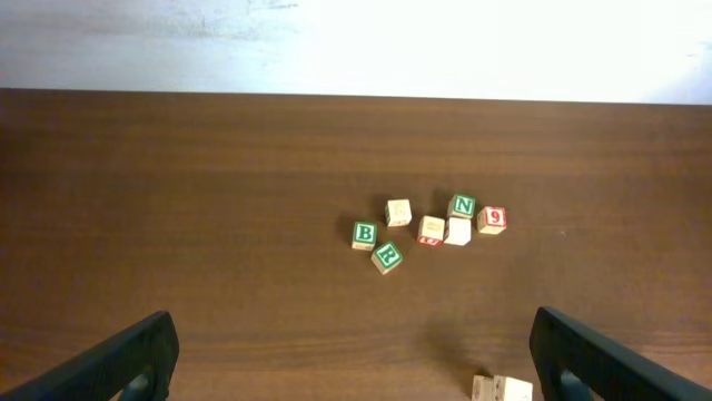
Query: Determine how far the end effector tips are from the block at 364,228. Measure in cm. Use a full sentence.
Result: The gap from the gripper tips to the block at 364,228 is around 40.1 centimetres.
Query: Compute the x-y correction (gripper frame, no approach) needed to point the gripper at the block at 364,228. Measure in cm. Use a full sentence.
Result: To center the block at 364,228 on the tool axis, the gripper moves 0.9 centimetres to the right and 17.9 centimetres down.
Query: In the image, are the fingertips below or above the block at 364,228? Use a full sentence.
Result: In the image, the fingertips are below the block at 364,228.
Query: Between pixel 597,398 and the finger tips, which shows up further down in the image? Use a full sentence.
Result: In the image, pixel 597,398 appears further down.
